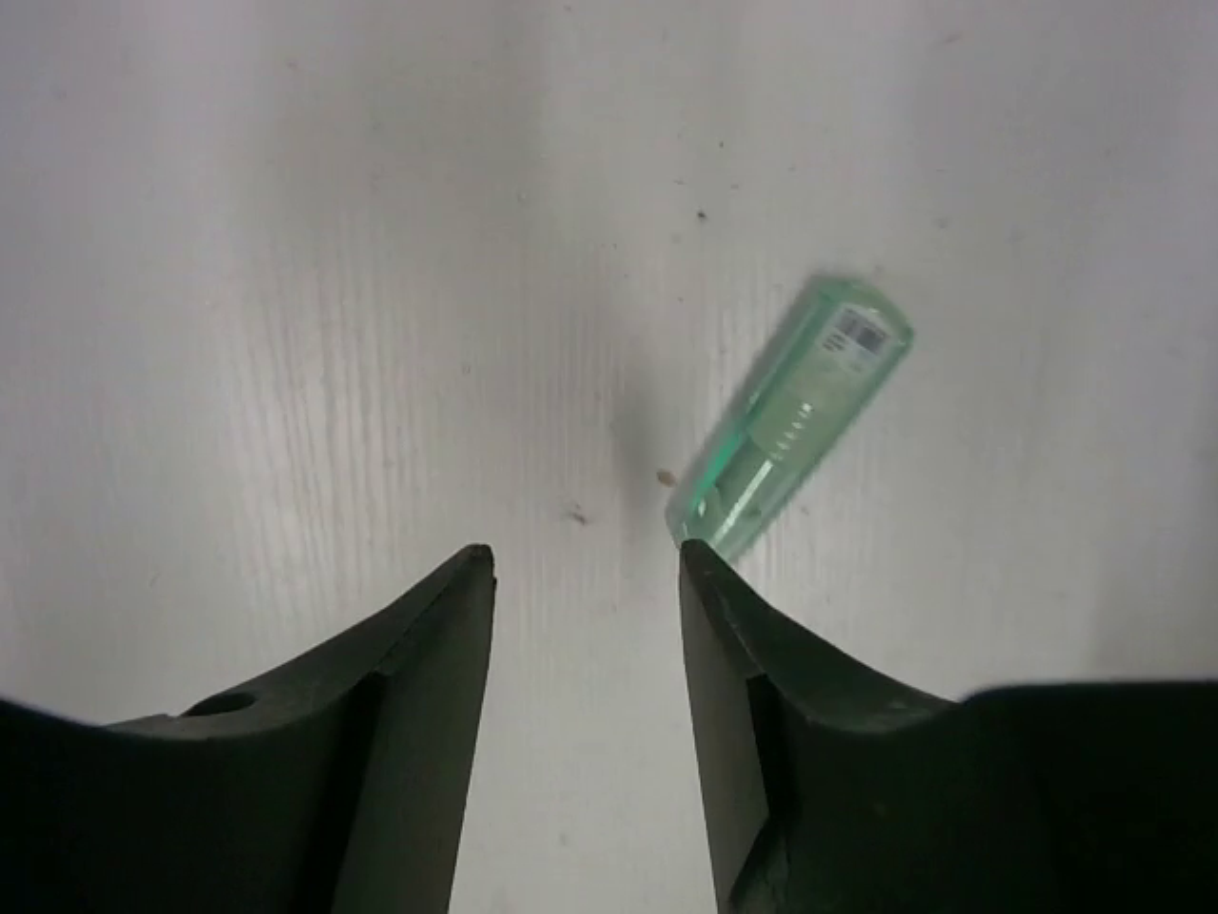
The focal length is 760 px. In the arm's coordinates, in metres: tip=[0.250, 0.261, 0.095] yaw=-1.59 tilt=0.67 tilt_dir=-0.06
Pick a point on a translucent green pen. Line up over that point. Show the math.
Translucent green pen: at (834, 351)
Going straight down, the gripper lands at: (586, 485)
Gap right in the picture ≈ 0.063 m
Gap up in the picture ≈ 0.037 m
Picture right, in the arm's axes = (cos(yaw), sin(yaw)) = (cos(-1.59), sin(-1.59)) = (-0.019, -1.000)
Picture up, in the arm's axes = (-sin(yaw), cos(yaw)) = (1.000, -0.019)
Move = gap right × picture right + gap up × picture up = 0.063 × (-0.019, -1.000) + 0.037 × (1.000, -0.019) = (0.036, -0.064) m
Target = tip + move = (0.250, 0.261) + (0.036, -0.064) = (0.286, 0.197) m
Distance to move = √(0.036² + (-0.064)²) = 0.073 m
Lined up already (within 0.02 m)? 0.073 ≥ 0.02, so no
